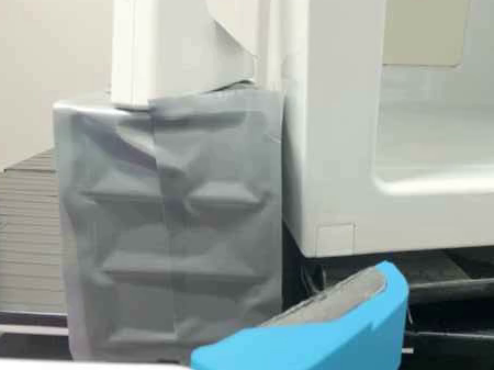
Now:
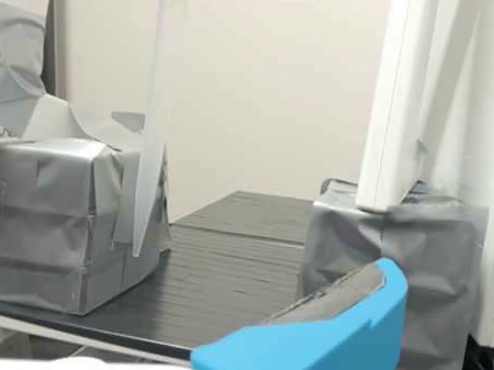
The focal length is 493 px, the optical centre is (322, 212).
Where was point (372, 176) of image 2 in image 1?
[125, 62]
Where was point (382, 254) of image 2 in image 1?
[160, 165]
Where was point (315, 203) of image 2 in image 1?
[56, 105]
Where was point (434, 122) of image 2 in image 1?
[262, 11]
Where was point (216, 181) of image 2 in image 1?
hidden
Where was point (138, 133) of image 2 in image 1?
out of view
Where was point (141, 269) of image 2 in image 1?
out of view
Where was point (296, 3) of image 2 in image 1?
out of view
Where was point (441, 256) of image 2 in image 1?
[233, 158]
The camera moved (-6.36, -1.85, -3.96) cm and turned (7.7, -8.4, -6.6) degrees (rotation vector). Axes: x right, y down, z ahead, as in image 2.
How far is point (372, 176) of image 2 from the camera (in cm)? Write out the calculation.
In image 1: (125, 62)
Lens distortion: small
Without the rotation = (125, 62) rotated by (-7.7, 8.4, 6.6) degrees = (223, 121)
Shift in x = 223 - 372 = -149 px
Pixels from centre = 223 - 322 = -99 px
Depth = (focal length × move right - pixels from centre × move ahead) / shift = (493 × (-6.36) - (-99) × (-3.96)) / (-149) = (-3135.48 - 392.04) / (-149) = -3527.52 / (-149) = 23.7 cm
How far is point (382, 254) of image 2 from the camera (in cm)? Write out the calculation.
In image 1: (160, 165)
Lens distortion: small
Without the rotation = (160, 165) rotated by (-7.7, 8.4, 6.6) degrees = (240, 218)
Shift in x = 240 - 382 = -142 px
Pixels from centre = 240 - 322 = -82 px
Depth = (focal length × move right - pixels from centre × move ahead) / shift = (493 × (-6.36) - (-82) × (-3.96)) / (-142) = (-3135.48 - 324.72) / (-142) = -3460.2 / (-142) = 24.4 cm
